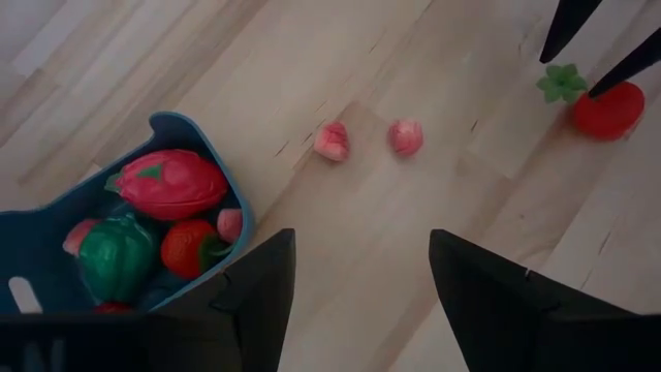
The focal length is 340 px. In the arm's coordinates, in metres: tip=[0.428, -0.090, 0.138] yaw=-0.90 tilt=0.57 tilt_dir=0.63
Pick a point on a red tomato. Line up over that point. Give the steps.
Red tomato: pixel (193, 249)
Spot straight below the gripper: (343, 256)
Gap right in the picture ≈ -0.100 m
Gap up in the picture ≈ 0.005 m
Picture right, in the arm's axes = (cos(yaw), sin(yaw)) = (cos(-0.90), sin(-0.90)) = (0.622, -0.783)
Picture up, in the arm's axes = (-sin(yaw), cos(yaw)) = (0.783, 0.622)
Move = gap right × picture right + gap up × picture up = -0.100 × (0.622, -0.783) + 0.005 × (0.783, 0.622) = (-0.058, 0.081) m
New position = tip + move = (0.428, -0.090) + (-0.058, 0.081) = (0.370, -0.009) m
Length of the move = √((-0.058)² + 0.081²) = 0.100 m
Already lined up (within 0.02 m)? 0.100 ≥ 0.02, so no
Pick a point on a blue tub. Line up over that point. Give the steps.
Blue tub: pixel (35, 259)
Spot straight below the gripper: (343, 256)
Gap right in the picture ≈ -0.210 m
Gap up in the picture ≈ -0.002 m
Picture right, in the arm's axes = (cos(yaw), sin(yaw)) = (cos(-0.90), sin(-0.90)) = (0.622, -0.783)
Picture up, in the arm's axes = (-sin(yaw), cos(yaw)) = (0.783, 0.622)
Move = gap right × picture right + gap up × picture up = -0.210 × (0.622, -0.783) + (-0.002) × (0.783, 0.622) = (-0.132, 0.163) m
New position = tip + move = (0.428, -0.090) + (-0.132, 0.163) = (0.296, 0.073) m
Length of the move = √((-0.132)² + 0.163²) = 0.210 m
Already lined up (within 0.02 m)? 0.210 ≥ 0.02, so no
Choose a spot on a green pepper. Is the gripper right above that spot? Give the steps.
Green pepper: pixel (118, 256)
Spot straight below the gripper: (343, 256)
Gap right in the picture ≈ -0.146 m
Gap up in the picture ≈ 0.000 m
Picture right, in the arm's axes = (cos(yaw), sin(yaw)) = (cos(-0.90), sin(-0.90)) = (0.622, -0.783)
Picture up, in the arm's axes = (-sin(yaw), cos(yaw)) = (0.783, 0.622)
Move = gap right × picture right + gap up × picture up = -0.146 × (0.622, -0.783) + 0.000 × (0.783, 0.622) = (-0.091, 0.114) m
New position = tip + move = (0.428, -0.090) + (-0.091, 0.114) = (0.337, 0.024) m
Length of the move = √((-0.091)² + 0.114²) = 0.146 m
Lined up (within 0.02 m)? 0.146 ≥ 0.02, so no
